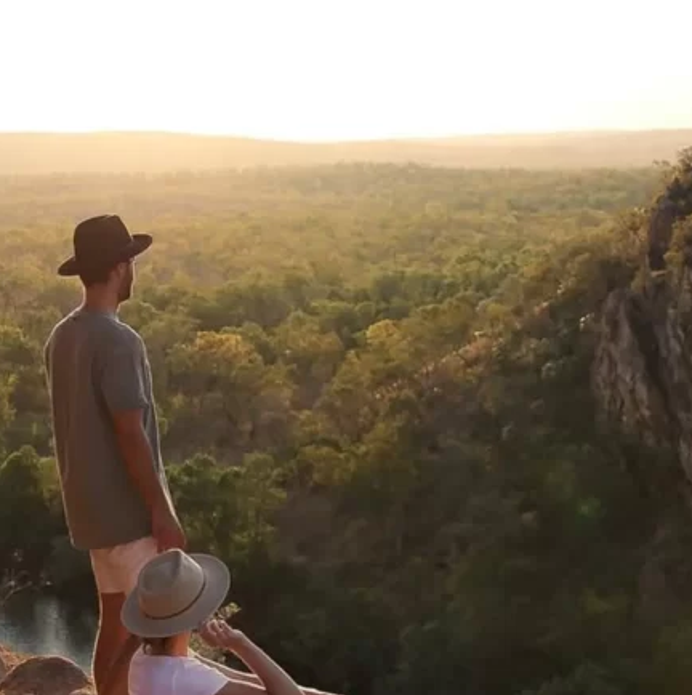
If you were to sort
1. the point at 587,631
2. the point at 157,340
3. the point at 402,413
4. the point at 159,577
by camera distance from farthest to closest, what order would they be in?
the point at 157,340, the point at 402,413, the point at 587,631, the point at 159,577

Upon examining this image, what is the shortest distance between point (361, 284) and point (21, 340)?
796 inches

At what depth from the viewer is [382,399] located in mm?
50887

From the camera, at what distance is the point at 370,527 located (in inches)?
1817

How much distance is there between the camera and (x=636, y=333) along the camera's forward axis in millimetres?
43948

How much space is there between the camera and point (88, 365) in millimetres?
8039

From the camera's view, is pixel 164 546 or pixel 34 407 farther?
pixel 34 407

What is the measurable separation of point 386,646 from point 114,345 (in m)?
34.6

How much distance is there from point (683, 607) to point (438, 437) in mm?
10782

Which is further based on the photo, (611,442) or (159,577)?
(611,442)

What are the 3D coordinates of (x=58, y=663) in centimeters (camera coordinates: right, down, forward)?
(-194, 212, 1117)

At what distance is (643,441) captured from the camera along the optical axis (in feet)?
144

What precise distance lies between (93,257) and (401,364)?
4499 cm

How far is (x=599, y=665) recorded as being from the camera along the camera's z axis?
3780 cm

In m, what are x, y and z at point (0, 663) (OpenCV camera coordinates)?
(-2.42, 2.21, 11.66)

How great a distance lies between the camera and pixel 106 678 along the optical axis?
28.7 feet

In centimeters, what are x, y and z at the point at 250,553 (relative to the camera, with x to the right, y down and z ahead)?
(-248, 535, 4286)

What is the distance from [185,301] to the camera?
225 ft

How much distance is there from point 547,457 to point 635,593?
5.64 meters

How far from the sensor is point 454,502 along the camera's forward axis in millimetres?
45665

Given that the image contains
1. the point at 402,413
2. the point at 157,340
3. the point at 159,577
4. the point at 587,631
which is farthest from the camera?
the point at 157,340

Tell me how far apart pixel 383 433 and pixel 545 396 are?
4.87 meters

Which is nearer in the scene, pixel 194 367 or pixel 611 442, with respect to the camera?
pixel 611 442
